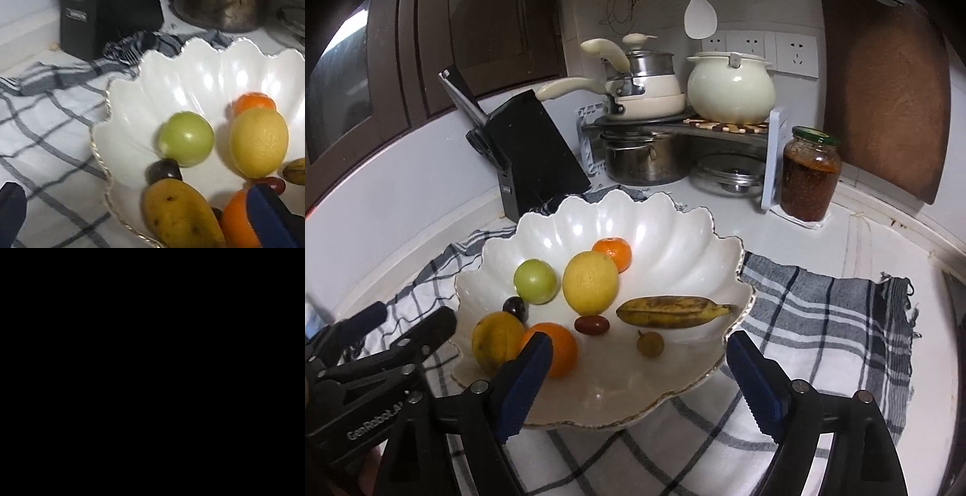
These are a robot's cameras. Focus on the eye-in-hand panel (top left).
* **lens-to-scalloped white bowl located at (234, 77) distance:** 32.0 cm.
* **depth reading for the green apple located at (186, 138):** 23.7 cm.
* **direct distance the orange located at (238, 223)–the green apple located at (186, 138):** 8.4 cm.
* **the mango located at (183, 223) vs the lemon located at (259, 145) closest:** The mango.
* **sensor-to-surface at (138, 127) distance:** 26.9 cm.
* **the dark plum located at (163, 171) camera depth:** 22.9 cm.
